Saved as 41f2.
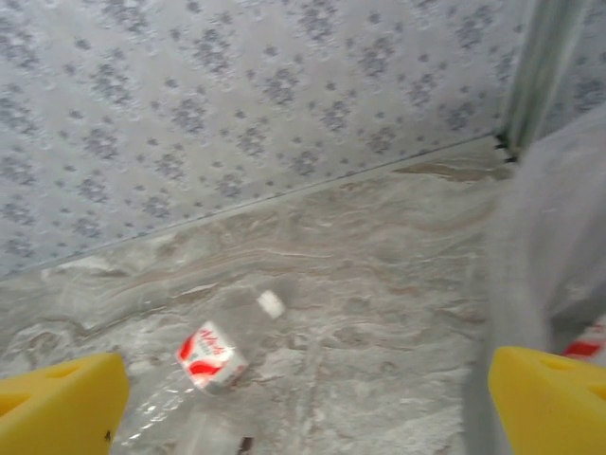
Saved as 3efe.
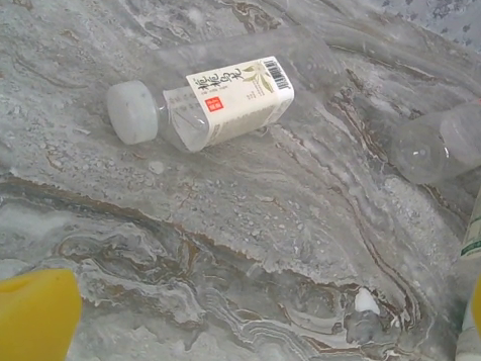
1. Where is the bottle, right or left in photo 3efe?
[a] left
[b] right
[b] right
